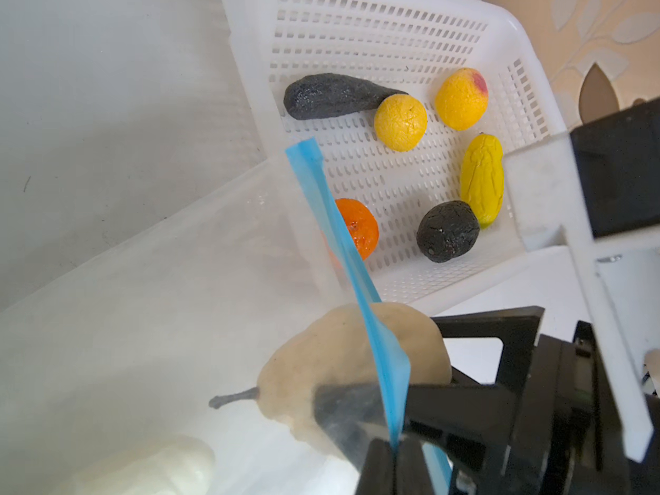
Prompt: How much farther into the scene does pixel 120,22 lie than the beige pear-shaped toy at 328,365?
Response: 18.9cm

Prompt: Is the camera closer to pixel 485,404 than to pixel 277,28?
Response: yes

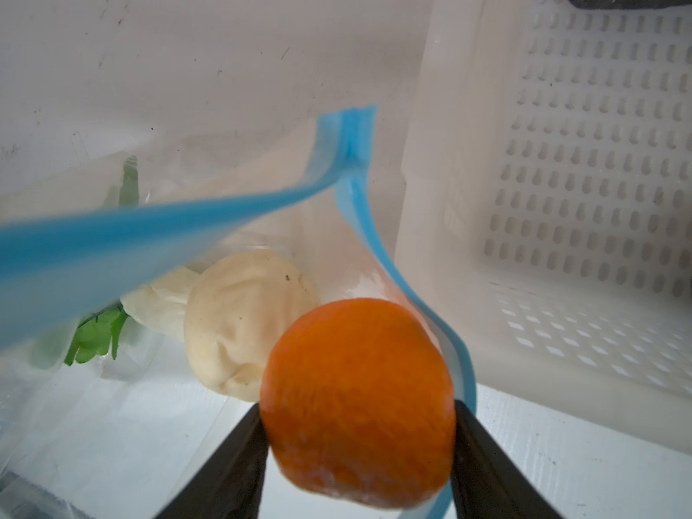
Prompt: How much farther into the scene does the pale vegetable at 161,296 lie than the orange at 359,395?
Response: 13.6cm

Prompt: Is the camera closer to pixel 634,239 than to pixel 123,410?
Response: yes

